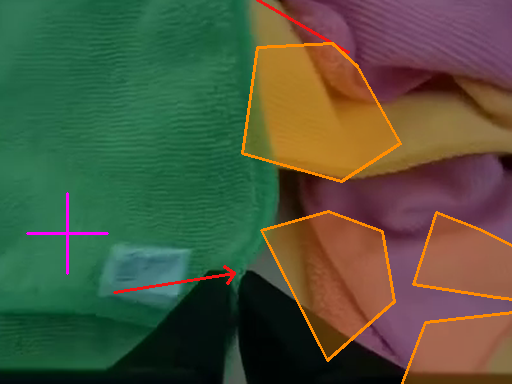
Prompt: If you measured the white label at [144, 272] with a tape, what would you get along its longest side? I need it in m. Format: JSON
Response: {"estimate_m": 0.023}

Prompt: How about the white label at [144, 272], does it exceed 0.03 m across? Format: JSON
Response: {"estimate": false}

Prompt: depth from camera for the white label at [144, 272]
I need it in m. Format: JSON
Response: {"estimate_m": 0.118}

